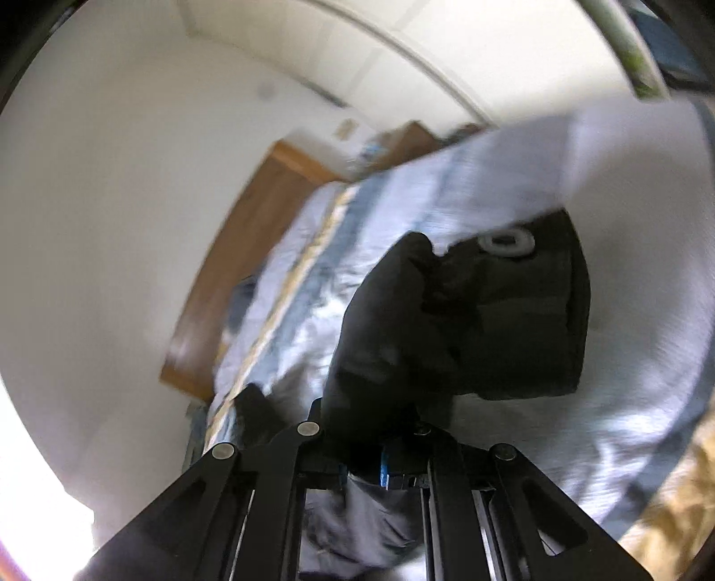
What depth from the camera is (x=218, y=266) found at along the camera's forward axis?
153.8 cm

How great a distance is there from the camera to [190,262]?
1.506 meters

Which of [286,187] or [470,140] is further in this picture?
[286,187]

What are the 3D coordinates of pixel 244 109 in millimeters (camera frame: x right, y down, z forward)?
(-773, -1272, 1350)

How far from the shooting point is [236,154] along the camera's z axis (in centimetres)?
142.9

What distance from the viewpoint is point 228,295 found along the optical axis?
1593 millimetres

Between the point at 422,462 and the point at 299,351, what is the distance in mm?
638

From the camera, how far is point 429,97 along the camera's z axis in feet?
3.615

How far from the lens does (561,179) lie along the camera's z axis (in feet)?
0.718

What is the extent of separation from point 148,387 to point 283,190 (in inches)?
68.97

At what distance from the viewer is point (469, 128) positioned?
1116 mm

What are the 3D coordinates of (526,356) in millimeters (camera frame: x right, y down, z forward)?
(74, 24, 107)

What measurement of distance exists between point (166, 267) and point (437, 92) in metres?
1.877

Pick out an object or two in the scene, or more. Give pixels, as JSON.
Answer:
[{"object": "white wall", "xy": [112, 201]}, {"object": "black jacket", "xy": [447, 322]}]

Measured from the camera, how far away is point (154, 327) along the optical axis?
150.5 cm

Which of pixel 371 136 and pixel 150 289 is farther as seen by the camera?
pixel 371 136

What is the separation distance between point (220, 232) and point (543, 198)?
1.684m

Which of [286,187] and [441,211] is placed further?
[286,187]
